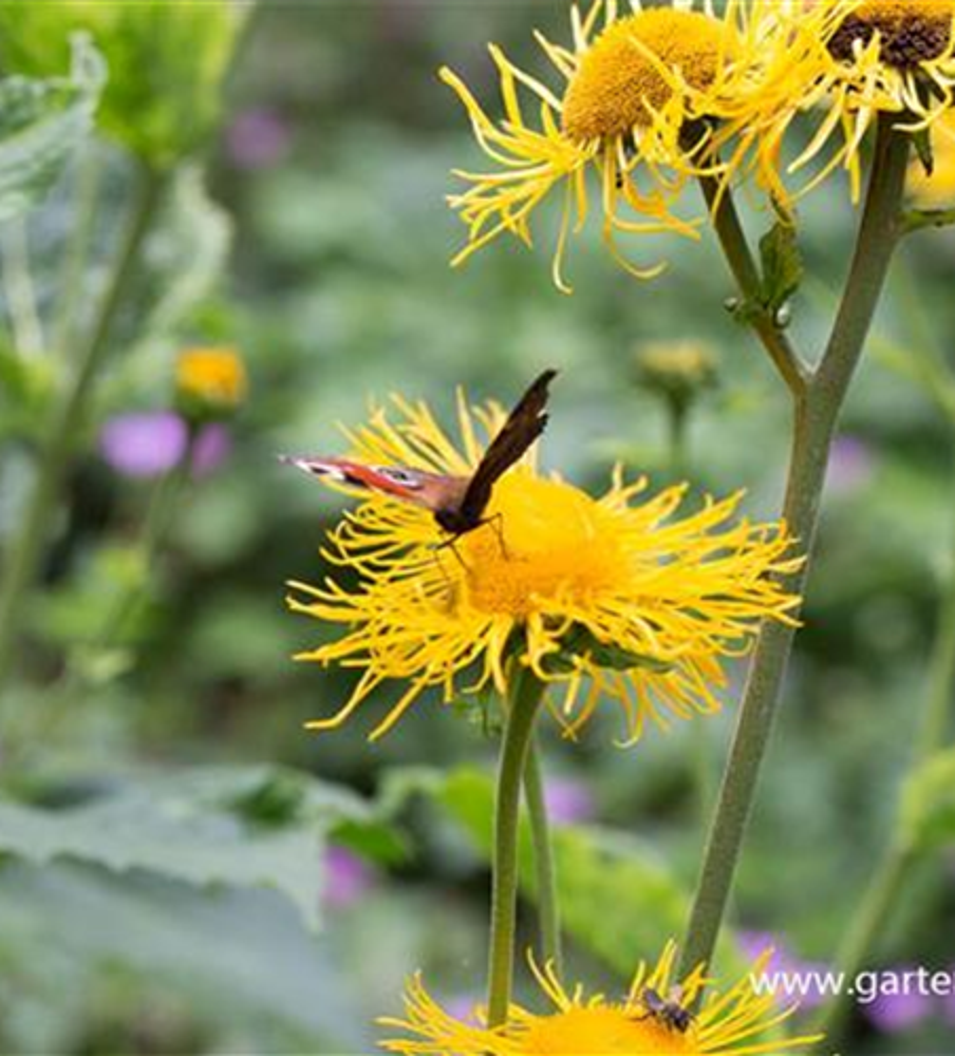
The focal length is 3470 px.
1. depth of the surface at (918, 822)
approx. 29.2 inches
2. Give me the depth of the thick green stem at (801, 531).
approx. 20.6 inches
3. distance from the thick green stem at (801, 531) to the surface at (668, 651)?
approx. 1.3 inches
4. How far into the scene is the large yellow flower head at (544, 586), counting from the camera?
approx. 20.2 inches
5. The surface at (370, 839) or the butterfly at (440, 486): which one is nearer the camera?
the butterfly at (440, 486)
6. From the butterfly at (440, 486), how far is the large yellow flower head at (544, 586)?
approx. 0.9 inches
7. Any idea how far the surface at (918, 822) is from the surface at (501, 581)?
approx. 9.8 inches
